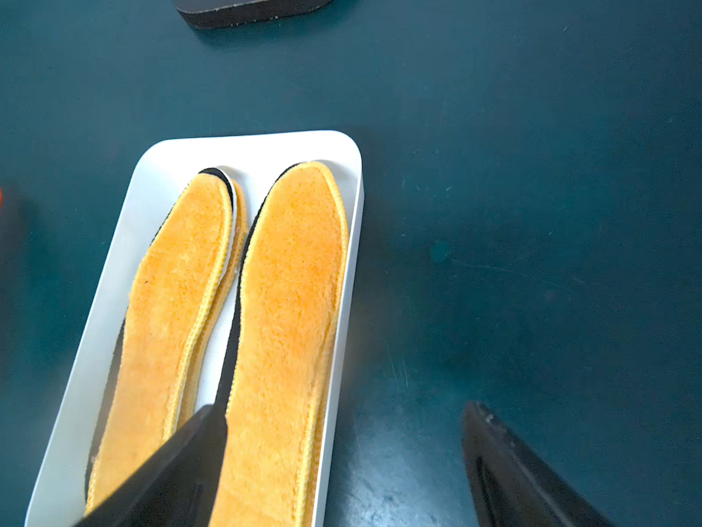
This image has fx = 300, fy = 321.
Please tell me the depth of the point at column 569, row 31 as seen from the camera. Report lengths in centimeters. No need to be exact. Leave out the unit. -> 23
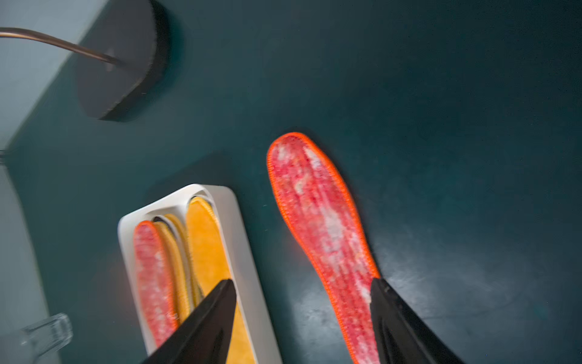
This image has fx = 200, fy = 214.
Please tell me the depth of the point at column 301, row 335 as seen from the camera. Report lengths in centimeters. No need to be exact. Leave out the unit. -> 23
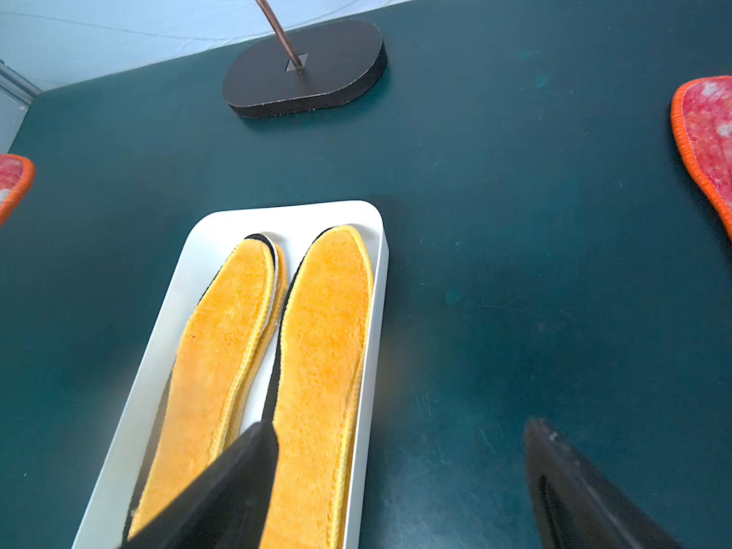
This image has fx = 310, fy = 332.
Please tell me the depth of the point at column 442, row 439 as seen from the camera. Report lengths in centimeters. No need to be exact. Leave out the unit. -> 21
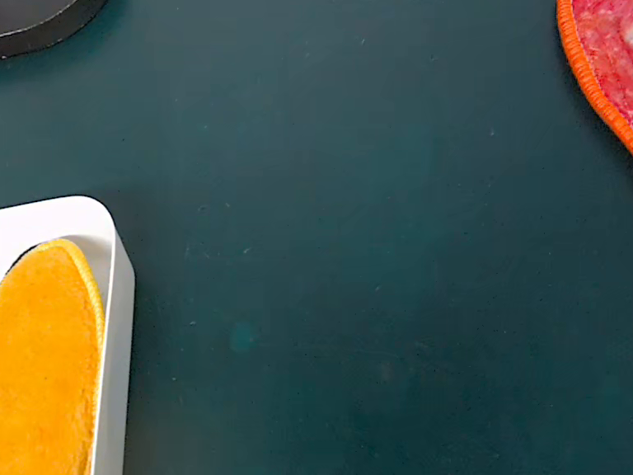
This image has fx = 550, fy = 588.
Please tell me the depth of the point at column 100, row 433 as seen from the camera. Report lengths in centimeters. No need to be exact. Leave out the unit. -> 21
